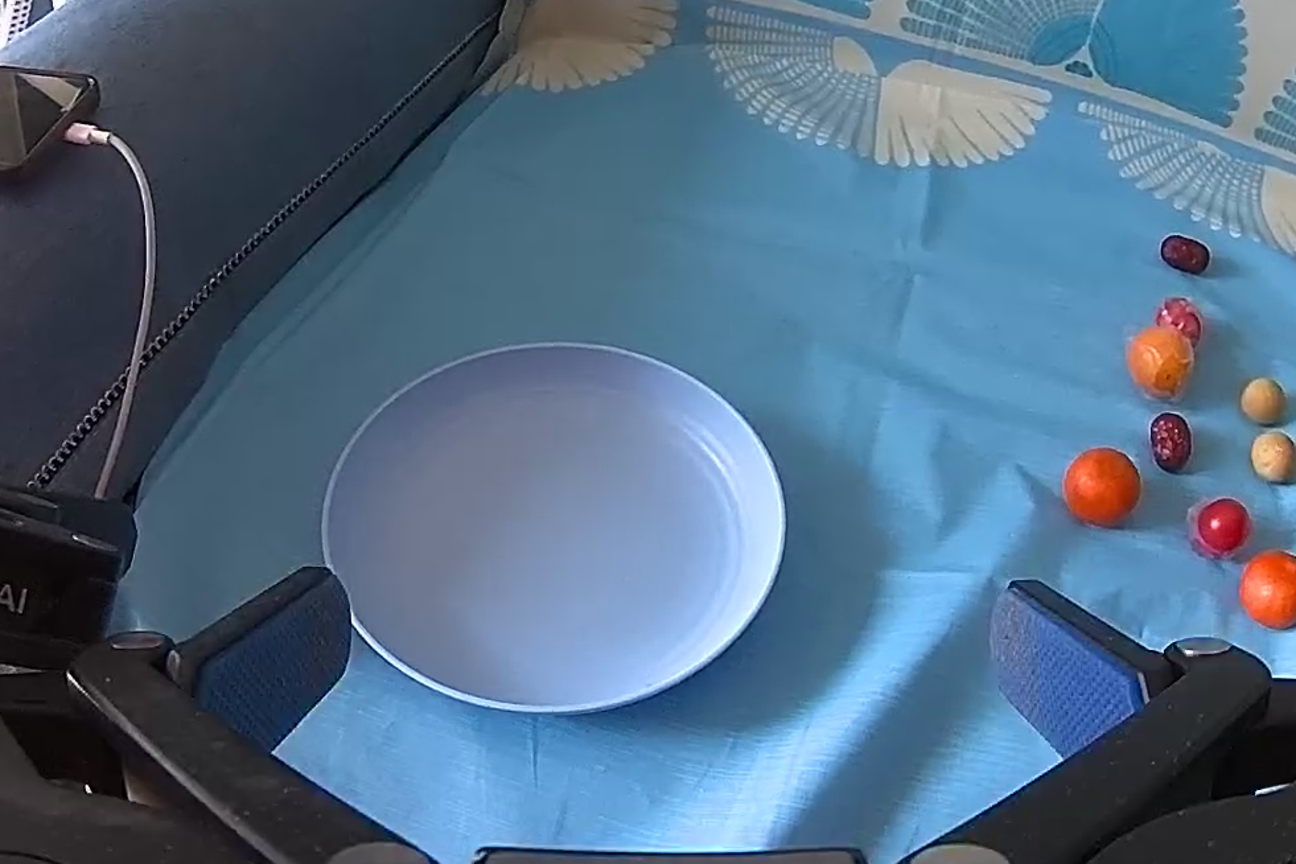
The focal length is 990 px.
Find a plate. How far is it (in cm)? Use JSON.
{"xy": [559, 523], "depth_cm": 43.0}
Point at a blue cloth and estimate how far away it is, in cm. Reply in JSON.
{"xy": [918, 338], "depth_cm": 53.4}
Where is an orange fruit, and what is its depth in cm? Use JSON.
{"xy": [1102, 488], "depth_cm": 43.0}
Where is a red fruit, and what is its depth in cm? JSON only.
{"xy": [1168, 433], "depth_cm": 46.3}
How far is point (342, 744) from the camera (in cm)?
35.5
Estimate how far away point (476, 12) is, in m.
0.711
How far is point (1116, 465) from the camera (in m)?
0.434
